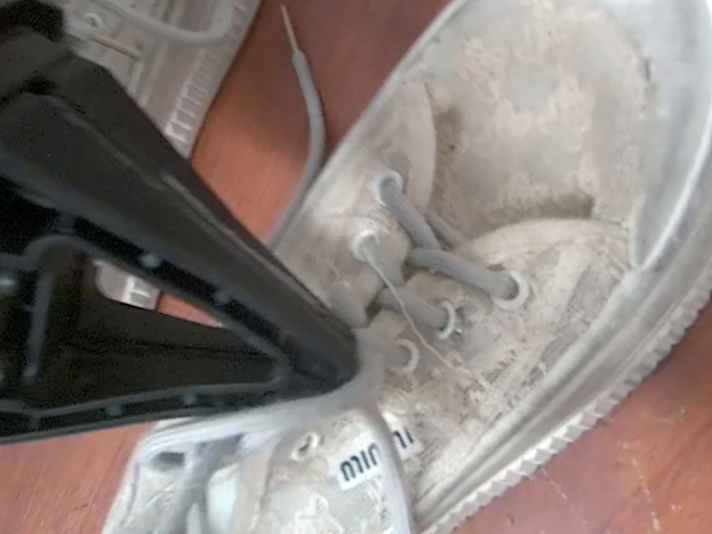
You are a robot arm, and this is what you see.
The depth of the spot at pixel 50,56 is 12.1 cm.
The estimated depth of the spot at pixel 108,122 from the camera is 11.8 cm.
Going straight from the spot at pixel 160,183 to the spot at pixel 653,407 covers 13.9 cm.
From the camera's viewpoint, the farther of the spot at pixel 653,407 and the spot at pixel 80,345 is the spot at pixel 653,407.
